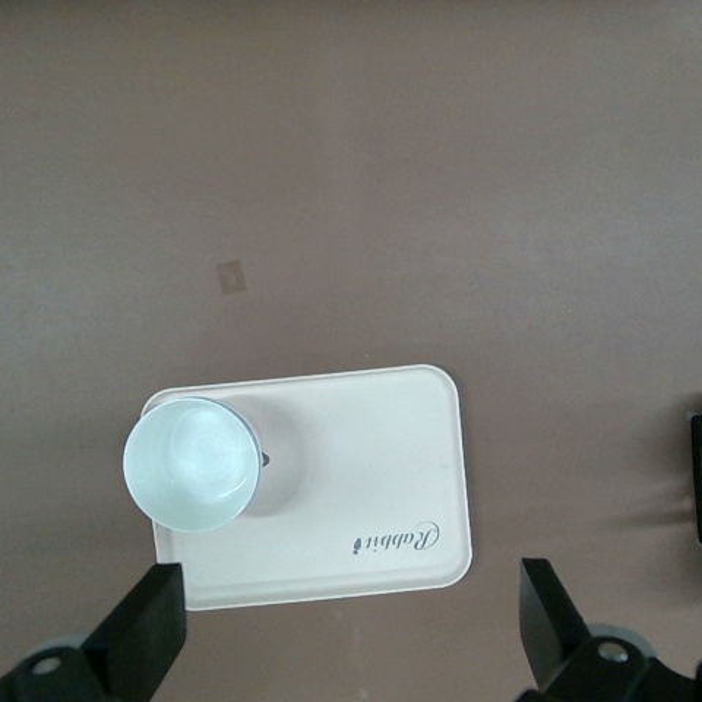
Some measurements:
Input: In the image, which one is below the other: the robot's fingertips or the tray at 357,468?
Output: the robot's fingertips
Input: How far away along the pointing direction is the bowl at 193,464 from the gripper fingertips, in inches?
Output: 14.6 in
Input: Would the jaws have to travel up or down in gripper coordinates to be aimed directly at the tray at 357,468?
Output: down
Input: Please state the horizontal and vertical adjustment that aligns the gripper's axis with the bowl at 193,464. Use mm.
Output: 178 mm left, 73 mm down
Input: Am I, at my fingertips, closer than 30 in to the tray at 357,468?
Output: yes
